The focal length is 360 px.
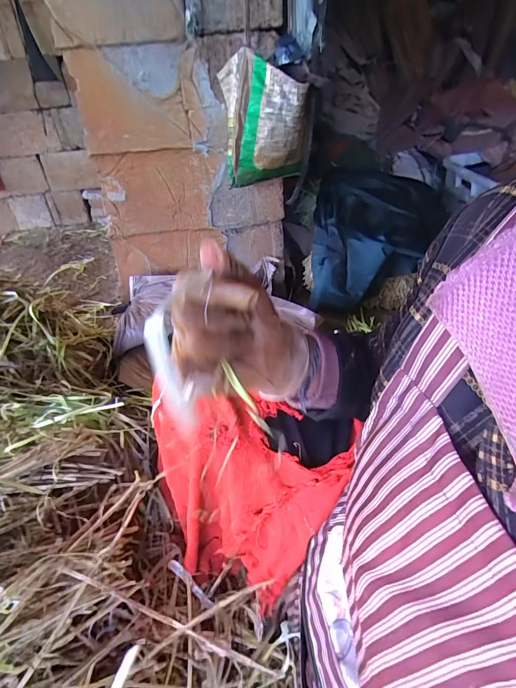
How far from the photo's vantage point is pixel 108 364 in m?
0.881

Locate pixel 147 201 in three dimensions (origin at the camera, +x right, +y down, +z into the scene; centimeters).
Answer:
(-26.1, -33.6, 86.1)

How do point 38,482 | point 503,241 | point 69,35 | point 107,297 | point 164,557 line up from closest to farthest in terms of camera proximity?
point 503,241 → point 38,482 → point 164,557 → point 69,35 → point 107,297

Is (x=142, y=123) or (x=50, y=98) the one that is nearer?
(x=142, y=123)

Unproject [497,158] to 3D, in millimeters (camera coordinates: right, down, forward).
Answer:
(1014, -785, 1544)

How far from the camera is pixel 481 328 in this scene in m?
0.184

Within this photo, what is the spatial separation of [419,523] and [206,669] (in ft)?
1.309

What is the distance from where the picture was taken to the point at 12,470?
47.0cm

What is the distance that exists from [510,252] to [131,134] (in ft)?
2.647

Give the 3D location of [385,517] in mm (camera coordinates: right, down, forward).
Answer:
(76, 103, 216)

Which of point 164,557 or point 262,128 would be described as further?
point 262,128

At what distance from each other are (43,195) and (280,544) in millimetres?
2114

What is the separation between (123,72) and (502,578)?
0.892 meters

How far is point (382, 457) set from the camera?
24.0 centimetres

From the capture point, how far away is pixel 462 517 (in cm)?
17.6

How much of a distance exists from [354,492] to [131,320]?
0.667 metres

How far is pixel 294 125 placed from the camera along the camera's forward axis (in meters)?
0.725

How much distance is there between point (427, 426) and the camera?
8.30 inches

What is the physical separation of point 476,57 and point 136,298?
2.401 meters

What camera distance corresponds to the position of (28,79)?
145.9cm

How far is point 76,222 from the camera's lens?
2014 millimetres

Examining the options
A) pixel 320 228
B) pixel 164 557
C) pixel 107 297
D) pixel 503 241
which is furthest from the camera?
pixel 107 297

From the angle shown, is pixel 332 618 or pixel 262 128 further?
pixel 262 128
